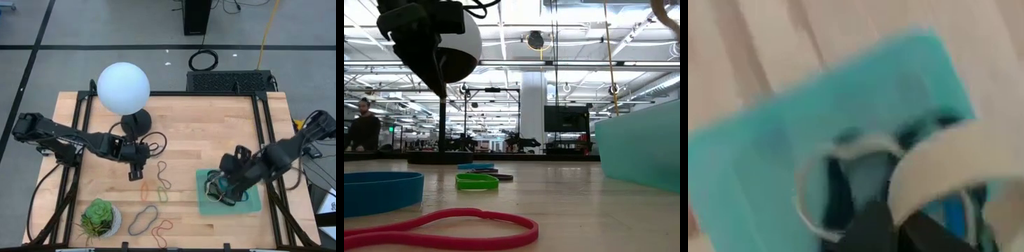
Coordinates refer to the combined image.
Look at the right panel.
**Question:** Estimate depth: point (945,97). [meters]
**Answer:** It's 0.322 m away.

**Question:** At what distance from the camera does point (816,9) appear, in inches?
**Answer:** Point (816,9) sits about 13.2 in away.

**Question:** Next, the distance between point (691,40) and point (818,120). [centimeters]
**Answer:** Looks like 12.4 cm.

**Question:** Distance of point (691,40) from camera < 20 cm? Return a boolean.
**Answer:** False

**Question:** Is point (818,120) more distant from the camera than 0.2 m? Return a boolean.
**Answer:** True

